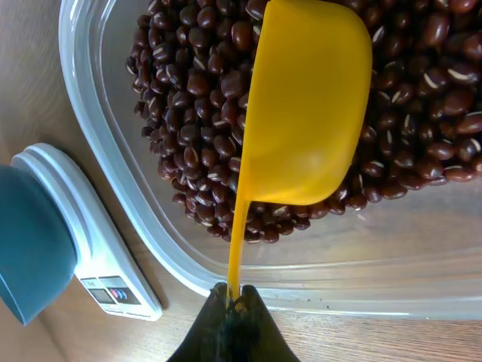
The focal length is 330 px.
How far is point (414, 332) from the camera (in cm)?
15.9
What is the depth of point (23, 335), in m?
0.97
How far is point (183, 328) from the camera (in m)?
0.33
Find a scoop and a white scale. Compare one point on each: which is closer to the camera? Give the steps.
Scoop: pixel (312, 66), depth ≈ 8.5 cm
White scale: pixel (106, 270), depth ≈ 34.1 cm
Compare the depths: 8.5 < 34.1
Closer to the camera: scoop
